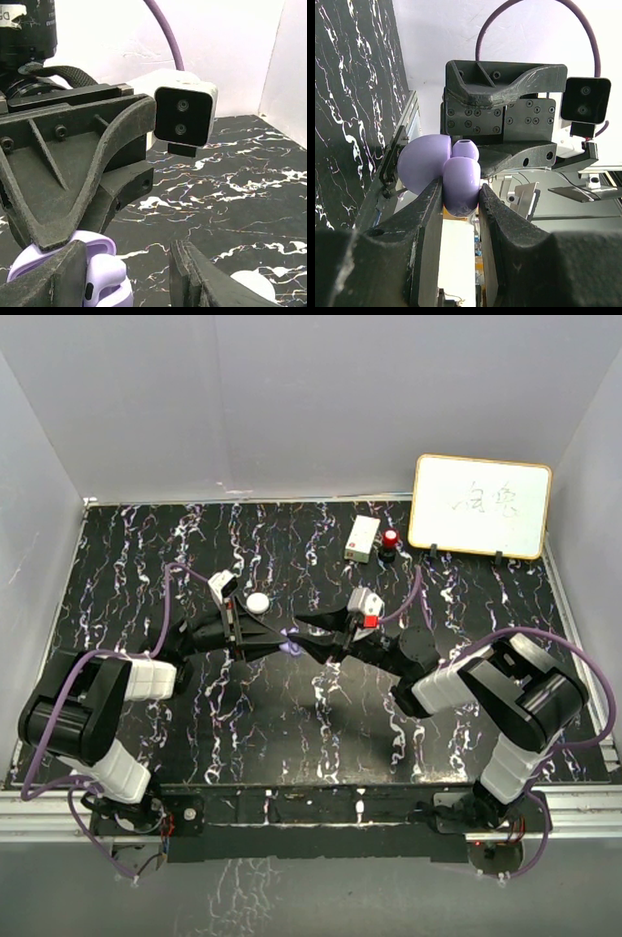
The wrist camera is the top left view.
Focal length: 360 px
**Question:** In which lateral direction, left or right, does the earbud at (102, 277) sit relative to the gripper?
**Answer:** left

